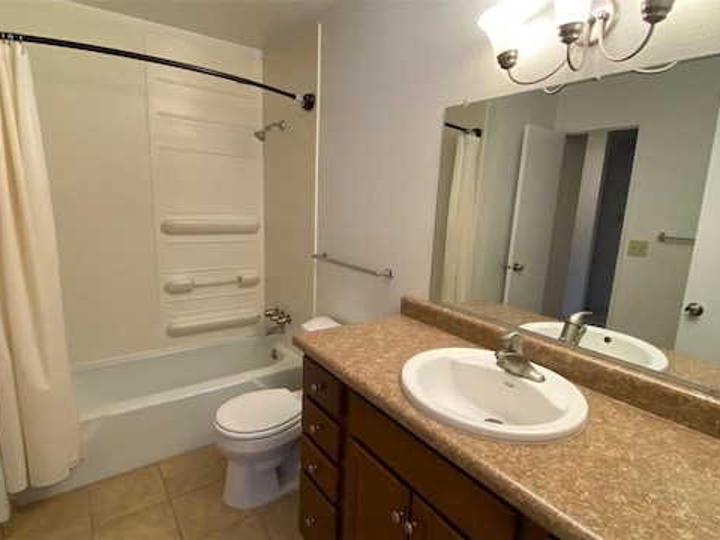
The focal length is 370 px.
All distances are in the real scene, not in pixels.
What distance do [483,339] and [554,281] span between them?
0.30m

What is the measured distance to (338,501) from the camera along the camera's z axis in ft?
3.86

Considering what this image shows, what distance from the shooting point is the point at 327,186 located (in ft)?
6.54

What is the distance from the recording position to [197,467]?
1918mm

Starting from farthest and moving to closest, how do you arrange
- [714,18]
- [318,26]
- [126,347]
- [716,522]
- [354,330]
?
[126,347], [318,26], [354,330], [714,18], [716,522]

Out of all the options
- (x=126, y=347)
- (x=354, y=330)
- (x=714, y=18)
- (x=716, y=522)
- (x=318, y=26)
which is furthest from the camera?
(x=126, y=347)

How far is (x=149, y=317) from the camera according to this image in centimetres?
239

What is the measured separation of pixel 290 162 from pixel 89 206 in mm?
1152

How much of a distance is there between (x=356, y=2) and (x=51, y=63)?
1590 mm

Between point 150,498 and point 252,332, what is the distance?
1.23 m

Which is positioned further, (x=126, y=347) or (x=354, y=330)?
(x=126, y=347)

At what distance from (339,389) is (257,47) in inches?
92.1

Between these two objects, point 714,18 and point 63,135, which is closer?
point 714,18

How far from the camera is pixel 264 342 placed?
8.90ft

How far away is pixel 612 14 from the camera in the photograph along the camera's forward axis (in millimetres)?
925

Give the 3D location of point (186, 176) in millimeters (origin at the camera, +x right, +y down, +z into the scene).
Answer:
(-1088, -589, 2370)

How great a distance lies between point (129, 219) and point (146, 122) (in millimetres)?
579

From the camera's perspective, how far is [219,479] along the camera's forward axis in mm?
1841

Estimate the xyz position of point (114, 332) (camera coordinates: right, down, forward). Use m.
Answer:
(-1.49, 0.38, 2.30)

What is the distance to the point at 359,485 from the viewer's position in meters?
1.06

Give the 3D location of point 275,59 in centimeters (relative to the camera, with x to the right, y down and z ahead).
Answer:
(-53, -132, 236)

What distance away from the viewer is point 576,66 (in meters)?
1.02
